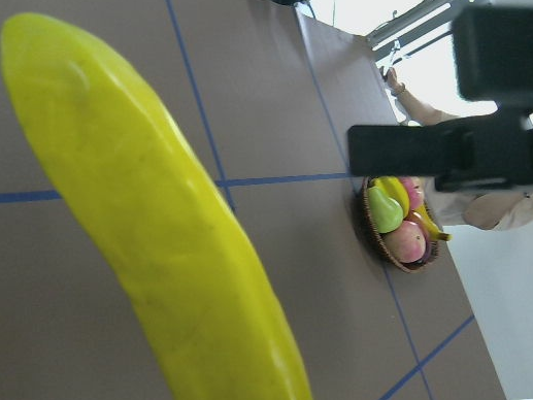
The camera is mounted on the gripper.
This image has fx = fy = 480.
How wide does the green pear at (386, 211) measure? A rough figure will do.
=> 6 cm
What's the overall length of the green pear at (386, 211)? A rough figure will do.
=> 9 cm
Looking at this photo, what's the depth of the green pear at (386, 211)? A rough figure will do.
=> 92 cm
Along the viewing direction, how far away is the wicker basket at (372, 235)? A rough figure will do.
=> 94 cm
